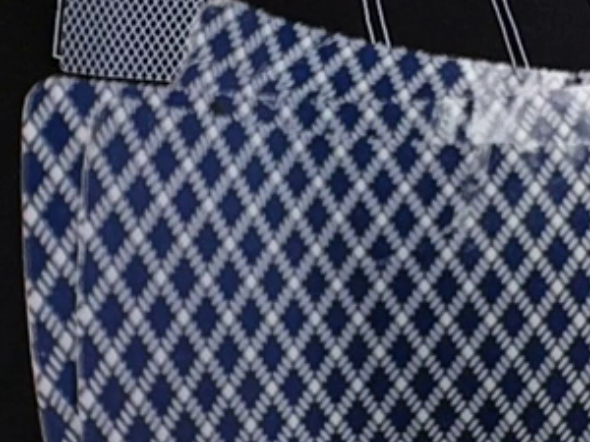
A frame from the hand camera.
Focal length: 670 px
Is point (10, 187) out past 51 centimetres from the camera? no
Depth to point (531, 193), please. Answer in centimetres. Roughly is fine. It's 6 centimetres away.
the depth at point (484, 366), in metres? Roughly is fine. I'd say 0.05 metres.
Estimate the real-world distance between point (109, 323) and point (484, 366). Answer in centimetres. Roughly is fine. Straight line: 3 centimetres.
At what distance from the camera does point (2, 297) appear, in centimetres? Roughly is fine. Maybe 21 centimetres.
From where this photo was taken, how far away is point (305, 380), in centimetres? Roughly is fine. Estimated at 5 centimetres.
